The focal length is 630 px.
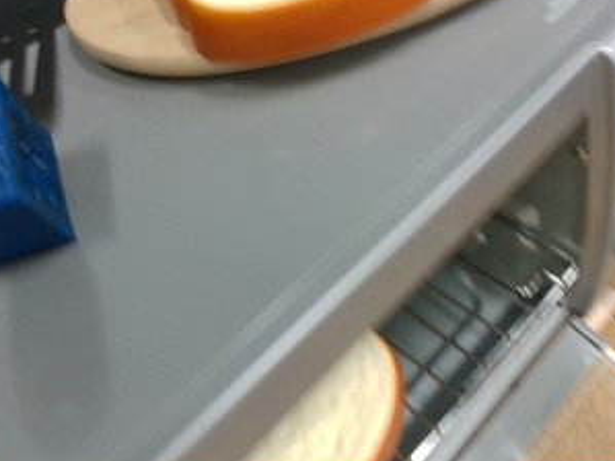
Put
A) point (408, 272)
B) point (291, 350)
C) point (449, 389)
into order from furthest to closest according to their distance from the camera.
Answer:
point (449, 389)
point (408, 272)
point (291, 350)

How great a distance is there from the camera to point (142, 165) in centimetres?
21.6

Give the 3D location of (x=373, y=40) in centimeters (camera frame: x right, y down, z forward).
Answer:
(2.5, -7.1, 23.6)

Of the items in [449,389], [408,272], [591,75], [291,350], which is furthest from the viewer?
[449,389]

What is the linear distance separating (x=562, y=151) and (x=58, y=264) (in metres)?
0.20

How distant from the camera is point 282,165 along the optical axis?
0.678 ft

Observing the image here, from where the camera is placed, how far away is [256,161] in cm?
21.0

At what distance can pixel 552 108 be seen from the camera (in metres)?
0.22

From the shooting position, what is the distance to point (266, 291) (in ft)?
0.59

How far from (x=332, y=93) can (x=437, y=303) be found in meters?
0.17

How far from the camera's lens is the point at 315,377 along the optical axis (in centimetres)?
18.5

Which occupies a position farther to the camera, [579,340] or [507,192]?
[579,340]

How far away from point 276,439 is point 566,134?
0.16 meters

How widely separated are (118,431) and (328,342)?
0.199ft

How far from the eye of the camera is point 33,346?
182 millimetres

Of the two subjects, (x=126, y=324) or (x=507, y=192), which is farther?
(x=507, y=192)

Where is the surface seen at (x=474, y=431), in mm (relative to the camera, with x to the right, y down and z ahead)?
(83, 100, 313)

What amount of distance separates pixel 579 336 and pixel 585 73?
174mm

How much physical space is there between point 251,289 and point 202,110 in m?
0.08

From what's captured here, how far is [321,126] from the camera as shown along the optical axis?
0.703 ft

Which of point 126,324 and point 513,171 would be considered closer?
point 126,324

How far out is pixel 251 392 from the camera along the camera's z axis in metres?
0.17

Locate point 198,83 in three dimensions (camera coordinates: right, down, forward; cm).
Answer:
(-4.0, -5.5, 23.6)
